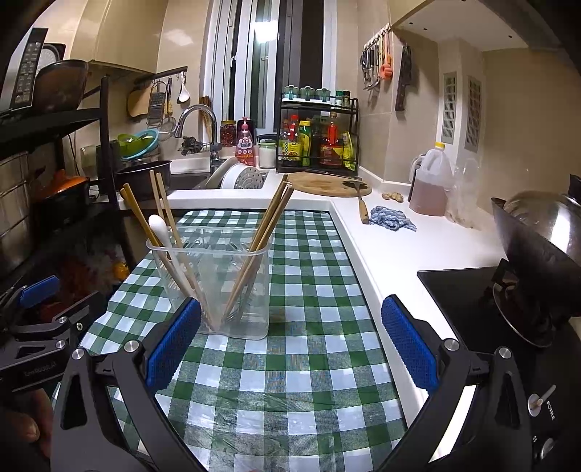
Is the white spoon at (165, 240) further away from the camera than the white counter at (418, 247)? no
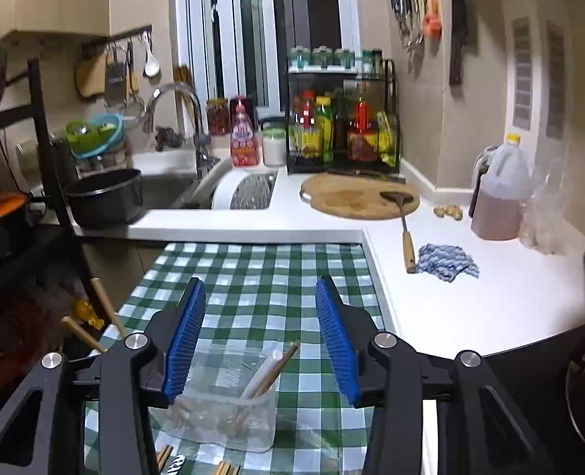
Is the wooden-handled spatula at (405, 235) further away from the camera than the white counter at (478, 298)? yes
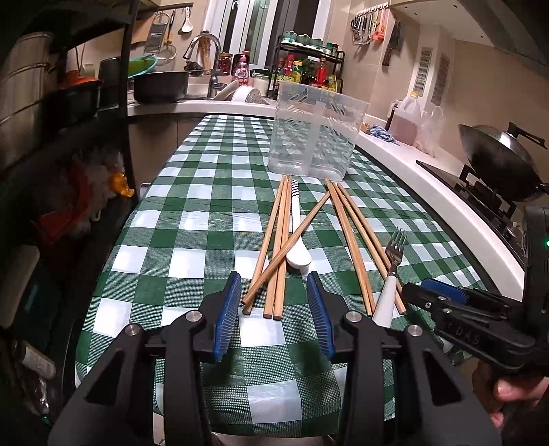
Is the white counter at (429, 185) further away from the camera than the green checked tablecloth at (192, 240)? yes
